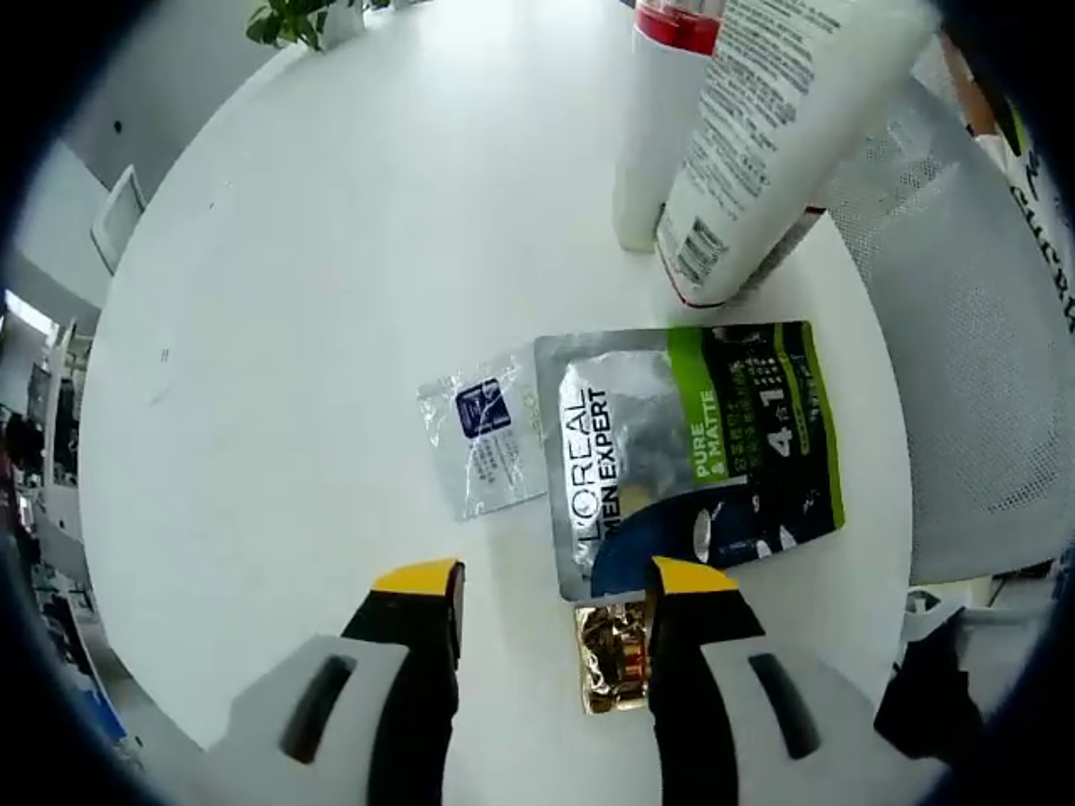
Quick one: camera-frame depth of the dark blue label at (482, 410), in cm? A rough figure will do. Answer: Around 16 centimetres.
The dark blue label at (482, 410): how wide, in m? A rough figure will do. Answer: About 0.02 metres, judging by the image.
